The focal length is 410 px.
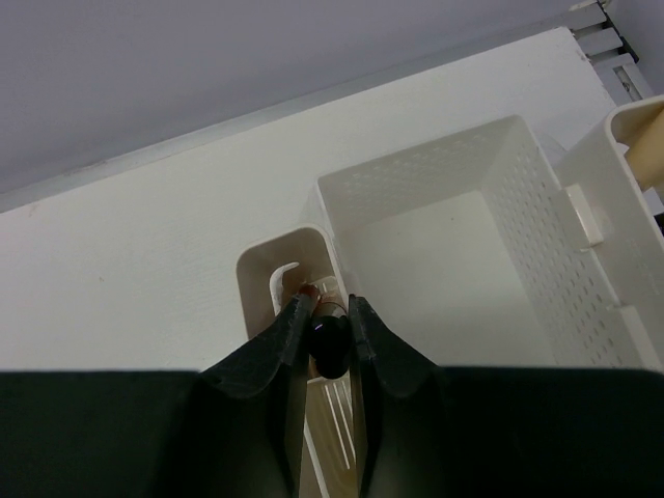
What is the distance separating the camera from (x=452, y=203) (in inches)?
12.12

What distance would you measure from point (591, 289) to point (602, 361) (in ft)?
0.14

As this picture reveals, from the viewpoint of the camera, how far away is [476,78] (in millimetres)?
340

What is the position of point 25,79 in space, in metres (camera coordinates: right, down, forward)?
(-0.210, -0.117, 0.280)

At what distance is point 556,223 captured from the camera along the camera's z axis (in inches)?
8.39

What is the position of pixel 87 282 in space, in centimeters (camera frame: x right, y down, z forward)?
(-19.4, 2.8, 32.7)

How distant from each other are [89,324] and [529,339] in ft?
1.07

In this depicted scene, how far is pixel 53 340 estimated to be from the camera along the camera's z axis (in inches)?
12.47

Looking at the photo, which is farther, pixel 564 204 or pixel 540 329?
pixel 540 329

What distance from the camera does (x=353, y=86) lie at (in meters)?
0.37

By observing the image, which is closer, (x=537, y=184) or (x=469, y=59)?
(x=537, y=184)

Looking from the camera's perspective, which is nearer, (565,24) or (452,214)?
(452,214)

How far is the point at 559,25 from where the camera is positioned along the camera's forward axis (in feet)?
1.20

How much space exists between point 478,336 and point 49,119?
364 mm

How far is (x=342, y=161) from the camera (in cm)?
33.2

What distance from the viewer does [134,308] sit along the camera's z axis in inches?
12.45

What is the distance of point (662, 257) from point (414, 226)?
0.545 ft

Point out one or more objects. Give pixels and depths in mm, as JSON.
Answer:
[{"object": "white compartmented box", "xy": [255, 272], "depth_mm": 186}]
